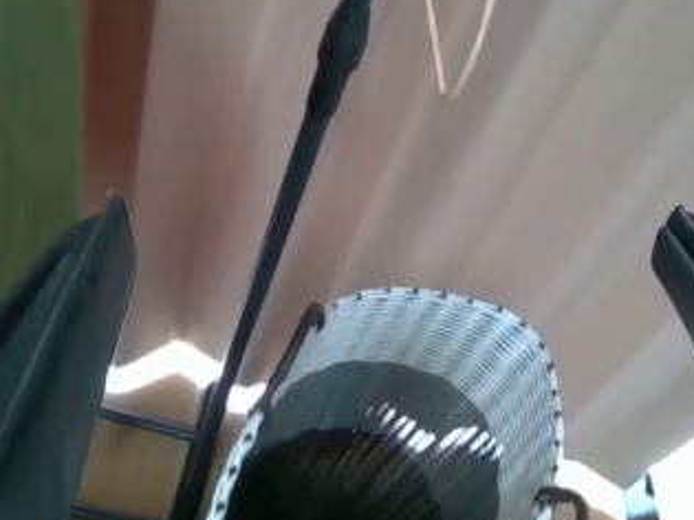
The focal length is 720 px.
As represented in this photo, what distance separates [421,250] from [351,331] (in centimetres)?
15.0

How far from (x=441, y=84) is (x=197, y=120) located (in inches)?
11.29

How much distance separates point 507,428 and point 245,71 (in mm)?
551

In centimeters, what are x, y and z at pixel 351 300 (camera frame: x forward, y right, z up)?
(91.0, 0.5, -5.1)

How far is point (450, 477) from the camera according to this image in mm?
1002

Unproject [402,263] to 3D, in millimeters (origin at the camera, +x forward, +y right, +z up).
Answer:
(1017, 77, -4)

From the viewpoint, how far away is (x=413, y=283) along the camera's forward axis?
1036mm

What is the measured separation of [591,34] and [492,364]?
16.77 inches

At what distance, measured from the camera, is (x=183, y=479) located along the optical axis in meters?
1.027

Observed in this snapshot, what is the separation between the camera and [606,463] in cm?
134.7

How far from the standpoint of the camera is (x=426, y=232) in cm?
97.1

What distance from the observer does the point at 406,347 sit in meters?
0.983

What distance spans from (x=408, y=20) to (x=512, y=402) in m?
0.491

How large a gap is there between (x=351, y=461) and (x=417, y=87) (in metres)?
0.537

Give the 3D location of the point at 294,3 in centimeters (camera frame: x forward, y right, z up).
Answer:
(73.0, -5.4, 26.2)

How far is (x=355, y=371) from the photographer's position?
1003 millimetres

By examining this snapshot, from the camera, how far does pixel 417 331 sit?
0.965 meters

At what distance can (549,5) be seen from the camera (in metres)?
0.735
